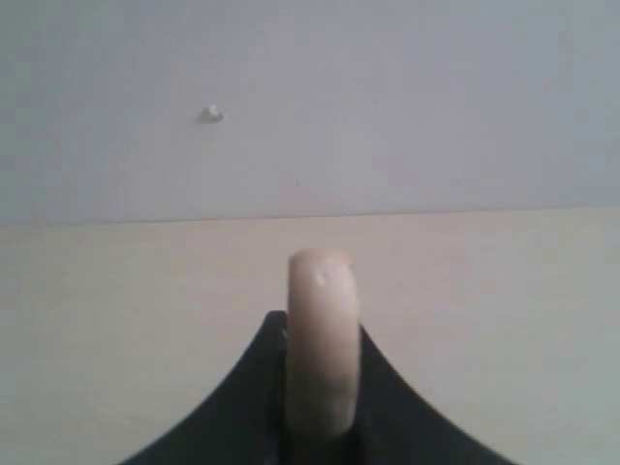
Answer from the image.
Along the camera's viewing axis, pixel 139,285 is 45.9 cm out.
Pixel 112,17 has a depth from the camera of 45.4 cm.
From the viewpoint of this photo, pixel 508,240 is 49.6 cm away.
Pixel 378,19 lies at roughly 45.9 cm from the camera.
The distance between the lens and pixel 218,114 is 50.1 cm.
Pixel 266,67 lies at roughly 47.8 cm from the camera.
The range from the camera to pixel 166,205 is 55.4 cm.
